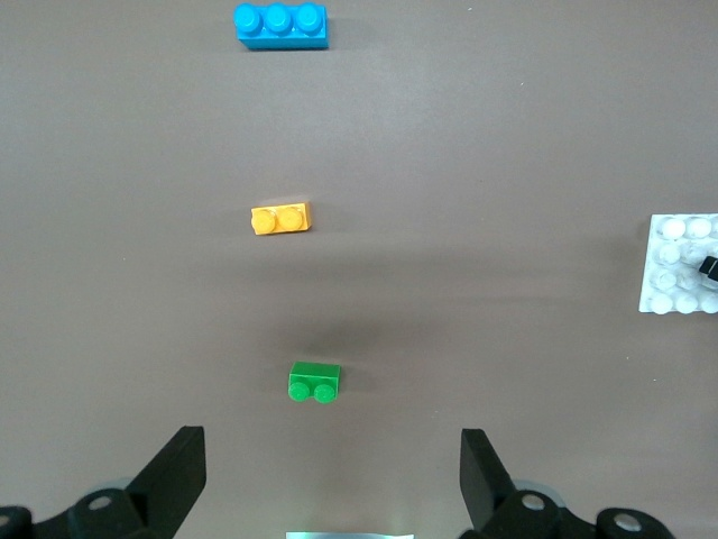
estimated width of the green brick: 4cm
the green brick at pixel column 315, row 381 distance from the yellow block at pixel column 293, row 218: 21cm
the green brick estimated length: 6cm
